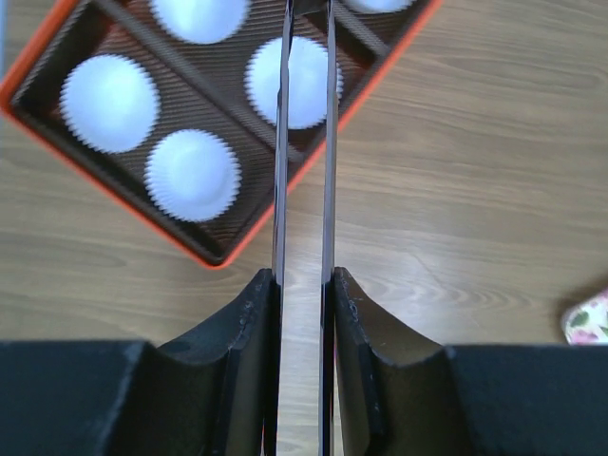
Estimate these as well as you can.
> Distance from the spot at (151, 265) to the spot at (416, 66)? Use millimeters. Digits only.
295
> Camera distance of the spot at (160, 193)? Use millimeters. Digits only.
289
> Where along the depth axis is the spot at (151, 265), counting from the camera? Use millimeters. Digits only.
331
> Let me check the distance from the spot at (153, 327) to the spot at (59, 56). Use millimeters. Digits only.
230
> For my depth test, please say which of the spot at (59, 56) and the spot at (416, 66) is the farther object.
spot at (416, 66)
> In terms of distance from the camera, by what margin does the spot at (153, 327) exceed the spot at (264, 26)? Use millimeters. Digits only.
48
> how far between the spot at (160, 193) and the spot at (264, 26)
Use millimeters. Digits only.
155
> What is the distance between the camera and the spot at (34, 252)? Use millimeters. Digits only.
323
